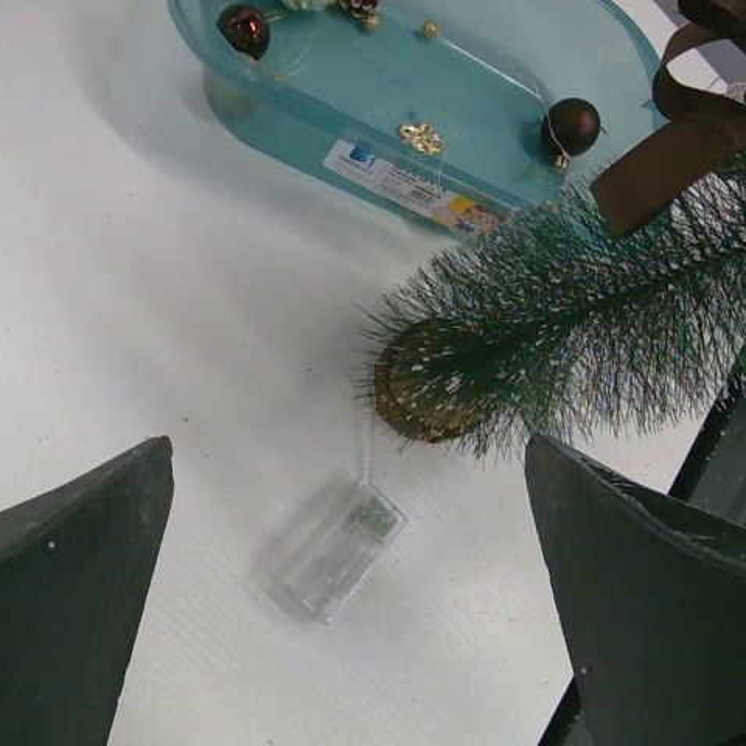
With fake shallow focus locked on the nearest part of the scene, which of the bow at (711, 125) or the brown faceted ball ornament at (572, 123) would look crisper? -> The bow
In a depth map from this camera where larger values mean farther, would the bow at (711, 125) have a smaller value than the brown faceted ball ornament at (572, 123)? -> Yes
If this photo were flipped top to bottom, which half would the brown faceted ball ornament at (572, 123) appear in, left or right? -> Right
